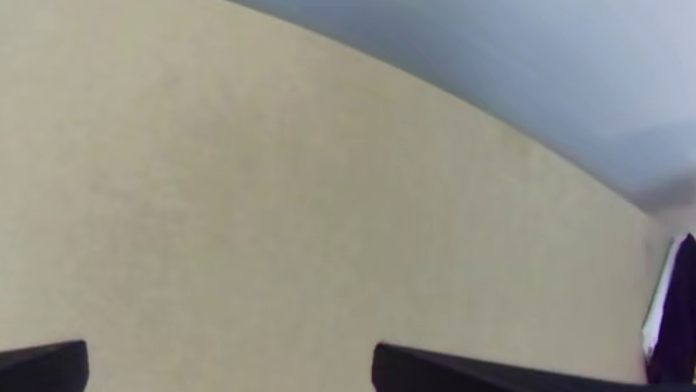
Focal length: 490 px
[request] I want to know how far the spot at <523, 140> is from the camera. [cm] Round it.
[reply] Maybe 43 cm.
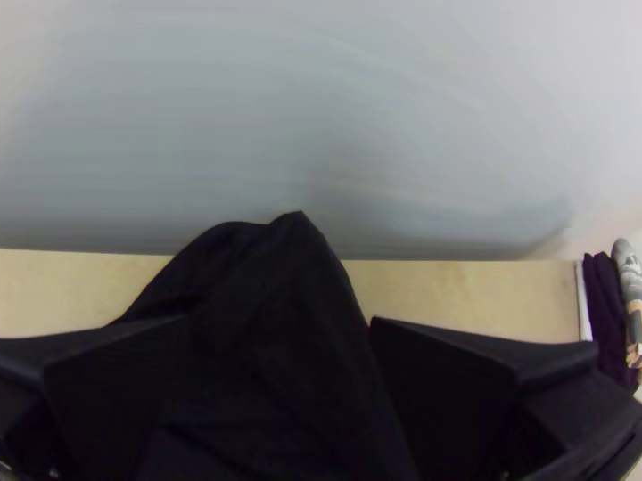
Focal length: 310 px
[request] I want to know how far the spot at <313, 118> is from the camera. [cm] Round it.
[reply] Maybe 26 cm.
